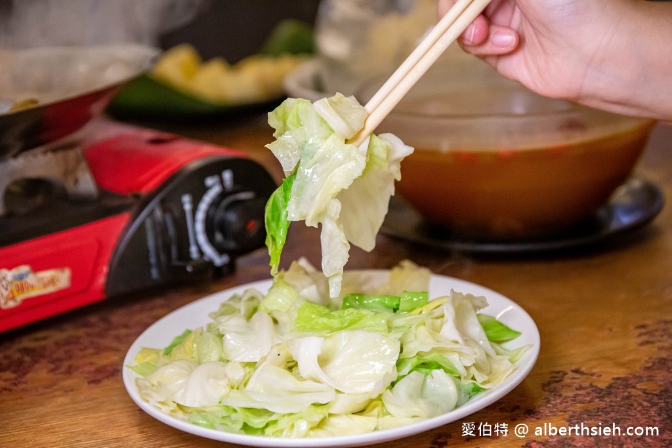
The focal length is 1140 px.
the stove control knob seen at 236,222 breadth - 4.5 cm
object length the stir-fried cabbage seen at 329,357 - 20.1 cm
est. length of the cabbage leaf held by chopsticks seen at 330,178 - 10.6 cm
